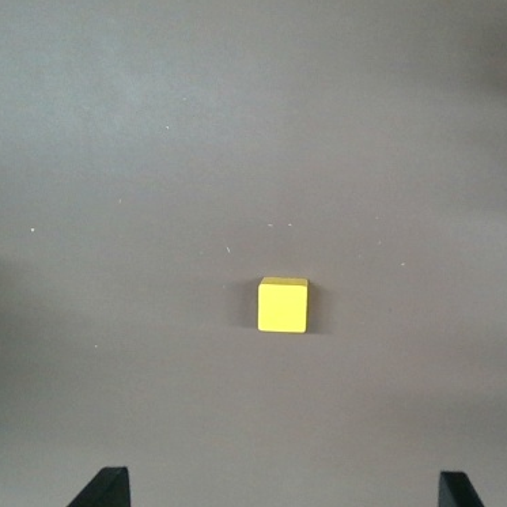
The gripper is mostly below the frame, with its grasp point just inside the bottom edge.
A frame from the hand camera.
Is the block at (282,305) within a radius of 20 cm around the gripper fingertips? no
